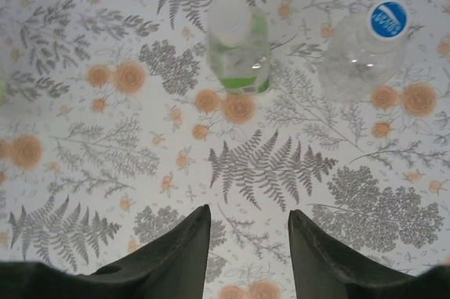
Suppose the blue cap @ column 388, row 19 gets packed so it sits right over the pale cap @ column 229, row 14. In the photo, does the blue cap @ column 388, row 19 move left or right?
left
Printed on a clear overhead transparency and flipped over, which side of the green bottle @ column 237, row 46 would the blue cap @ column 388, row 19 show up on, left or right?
left
